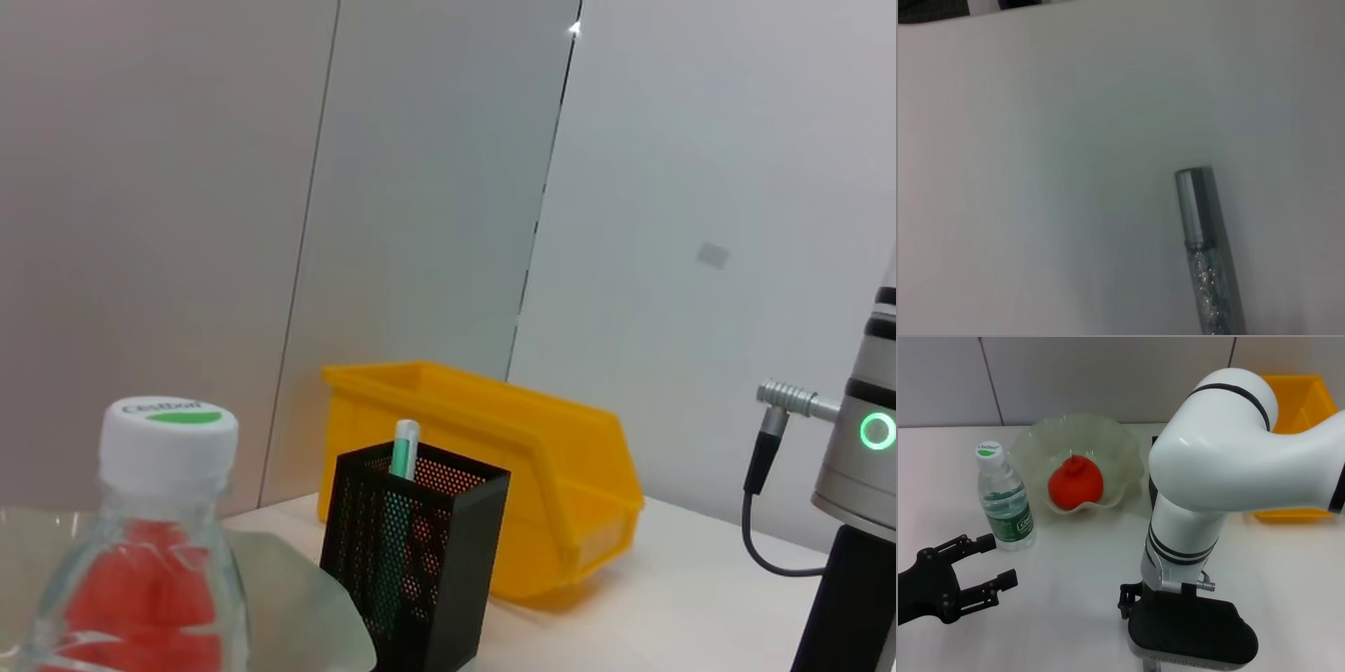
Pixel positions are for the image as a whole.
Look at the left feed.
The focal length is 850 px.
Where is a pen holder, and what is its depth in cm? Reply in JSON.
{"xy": [415, 570], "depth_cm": 43.0}
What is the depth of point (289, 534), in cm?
62.9
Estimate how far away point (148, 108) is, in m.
0.495
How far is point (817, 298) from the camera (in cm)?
87.0
